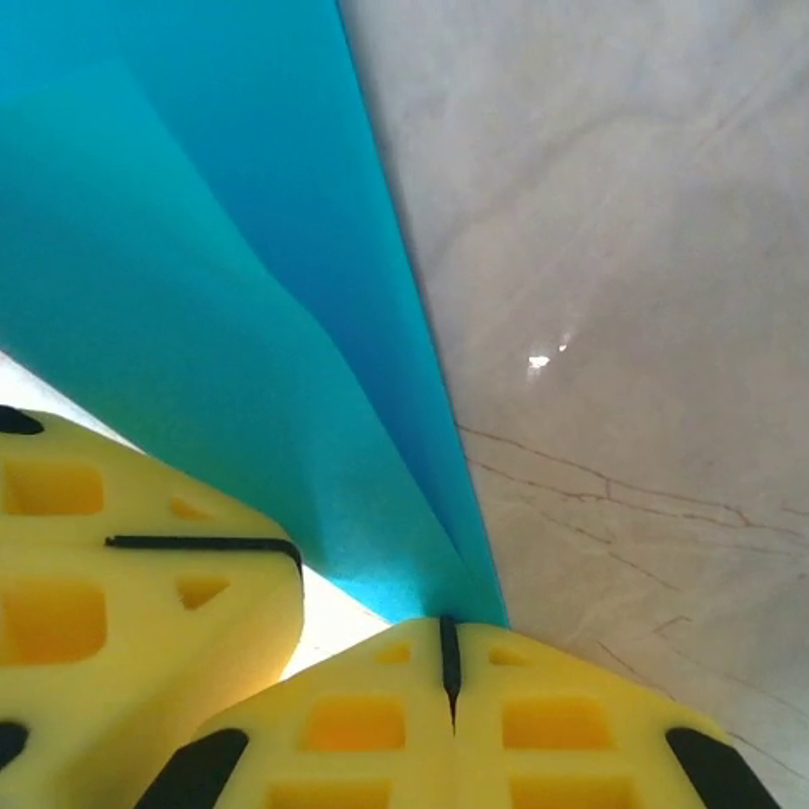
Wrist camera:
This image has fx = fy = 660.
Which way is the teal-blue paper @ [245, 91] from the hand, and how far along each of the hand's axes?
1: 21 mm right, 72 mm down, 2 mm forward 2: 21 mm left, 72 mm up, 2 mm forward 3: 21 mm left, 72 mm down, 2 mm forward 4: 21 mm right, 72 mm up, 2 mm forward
2
